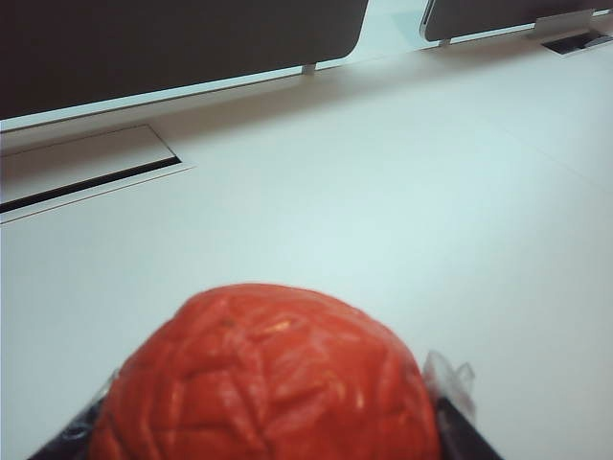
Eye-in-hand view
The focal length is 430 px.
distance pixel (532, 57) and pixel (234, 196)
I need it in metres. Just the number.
0.905

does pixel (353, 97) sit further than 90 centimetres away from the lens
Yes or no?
No

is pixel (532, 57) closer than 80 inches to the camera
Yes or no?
Yes

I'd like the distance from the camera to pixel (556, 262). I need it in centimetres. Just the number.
52.0

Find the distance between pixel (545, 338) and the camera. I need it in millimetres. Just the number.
433

